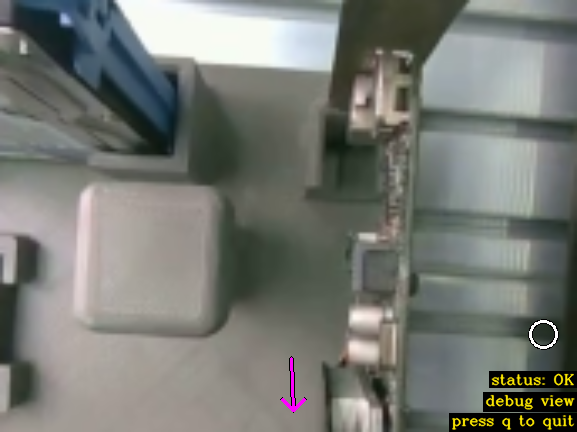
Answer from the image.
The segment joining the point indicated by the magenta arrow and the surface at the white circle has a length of 10 cm.
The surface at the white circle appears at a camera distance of 27 cm.
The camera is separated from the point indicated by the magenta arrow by 27 cm.
